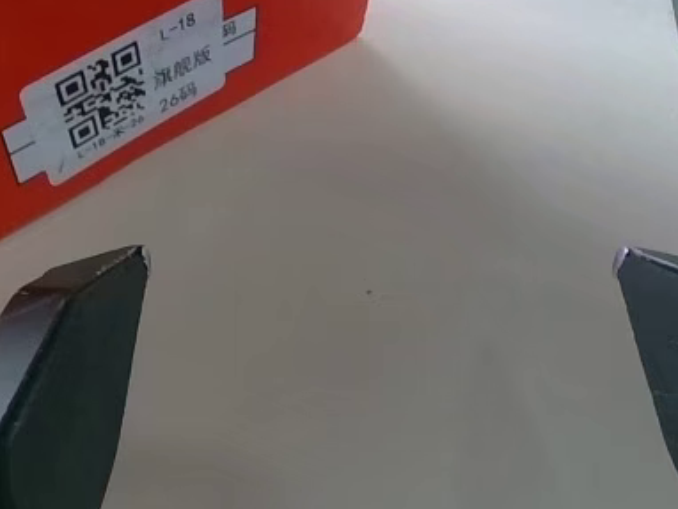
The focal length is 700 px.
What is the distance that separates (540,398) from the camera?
5.00 inches

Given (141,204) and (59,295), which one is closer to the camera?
(59,295)

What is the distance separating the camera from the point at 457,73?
0.584 feet

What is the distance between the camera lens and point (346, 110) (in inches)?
6.56

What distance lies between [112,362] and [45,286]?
1.3 cm

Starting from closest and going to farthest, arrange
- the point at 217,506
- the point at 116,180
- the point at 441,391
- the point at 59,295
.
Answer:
the point at 59,295 → the point at 217,506 → the point at 441,391 → the point at 116,180

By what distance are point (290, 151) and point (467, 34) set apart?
65 millimetres

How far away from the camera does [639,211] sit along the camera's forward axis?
15.7cm

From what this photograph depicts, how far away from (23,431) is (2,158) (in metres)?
0.077

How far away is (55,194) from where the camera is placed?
14.0cm

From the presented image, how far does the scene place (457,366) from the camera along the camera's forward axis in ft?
0.424

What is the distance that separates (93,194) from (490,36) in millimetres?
111

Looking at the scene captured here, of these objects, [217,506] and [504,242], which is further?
[504,242]

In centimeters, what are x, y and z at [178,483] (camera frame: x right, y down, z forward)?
(-2.4, 3.4, 10.5)

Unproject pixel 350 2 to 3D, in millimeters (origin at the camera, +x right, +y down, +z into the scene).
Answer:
(3, -62, 171)

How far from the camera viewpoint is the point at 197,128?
0.520 feet

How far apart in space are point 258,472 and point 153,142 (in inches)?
3.03

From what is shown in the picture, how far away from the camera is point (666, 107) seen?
178mm

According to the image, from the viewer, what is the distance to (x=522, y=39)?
18.8cm

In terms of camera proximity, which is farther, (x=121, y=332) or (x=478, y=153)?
(x=478, y=153)

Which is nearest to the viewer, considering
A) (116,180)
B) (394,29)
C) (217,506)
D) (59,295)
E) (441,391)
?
(59,295)

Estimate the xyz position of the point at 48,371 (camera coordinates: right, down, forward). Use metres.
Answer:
(-0.028, 0.011, 0.067)

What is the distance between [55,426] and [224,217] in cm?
8.0
